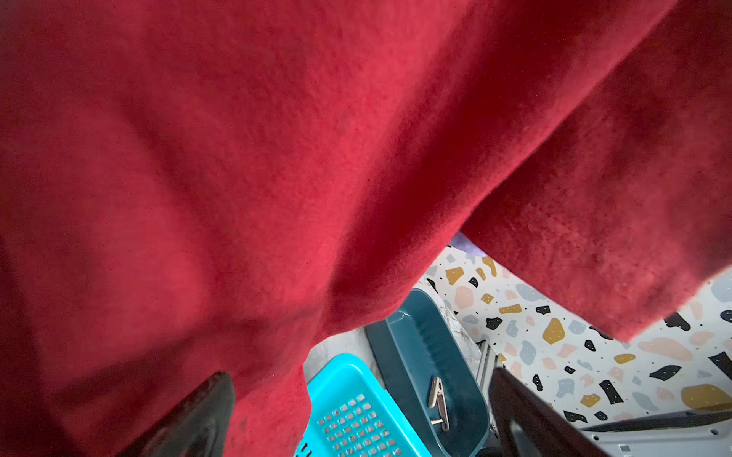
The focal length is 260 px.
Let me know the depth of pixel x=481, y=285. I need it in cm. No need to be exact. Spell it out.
Sixty-seven centimetres

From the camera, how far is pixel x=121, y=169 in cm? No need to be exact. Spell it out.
Six centimetres

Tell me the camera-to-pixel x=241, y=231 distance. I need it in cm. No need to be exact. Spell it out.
Seven centimetres

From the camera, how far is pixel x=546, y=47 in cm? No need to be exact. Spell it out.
Six centimetres

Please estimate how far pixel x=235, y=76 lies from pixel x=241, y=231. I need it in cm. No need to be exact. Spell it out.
Four centimetres

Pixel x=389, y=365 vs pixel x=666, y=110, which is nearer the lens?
Pixel x=666, y=110

